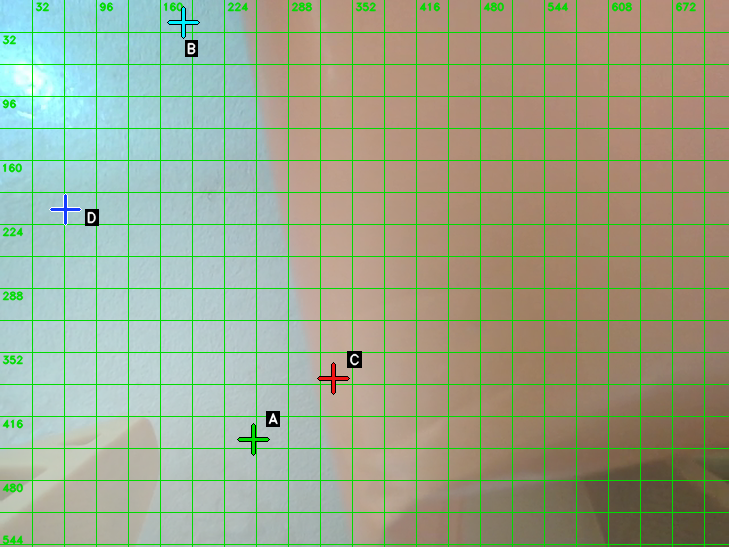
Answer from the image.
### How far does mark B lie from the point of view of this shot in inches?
4.7

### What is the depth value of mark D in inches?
4.4

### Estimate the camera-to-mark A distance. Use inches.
4.0

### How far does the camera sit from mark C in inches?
4.1

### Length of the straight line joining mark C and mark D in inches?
3.2

